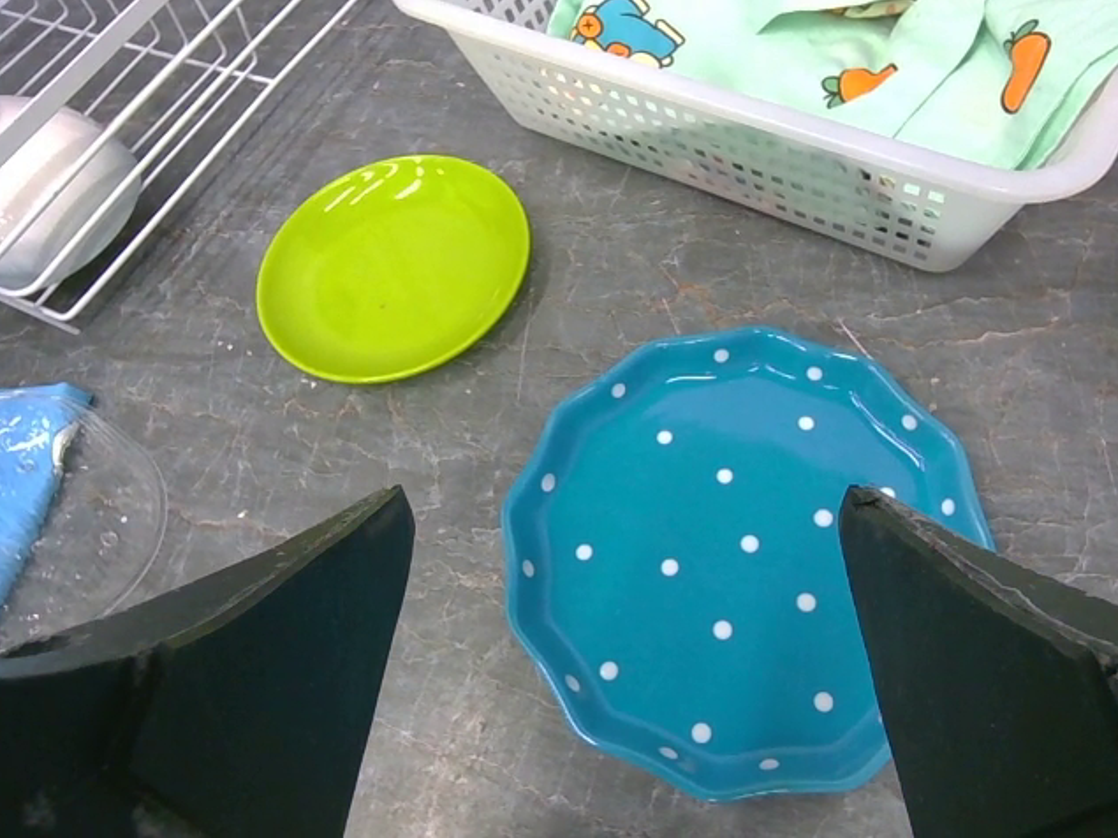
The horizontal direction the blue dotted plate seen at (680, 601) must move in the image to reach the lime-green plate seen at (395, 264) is left.
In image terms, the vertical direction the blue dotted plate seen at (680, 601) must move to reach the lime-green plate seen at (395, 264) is up.
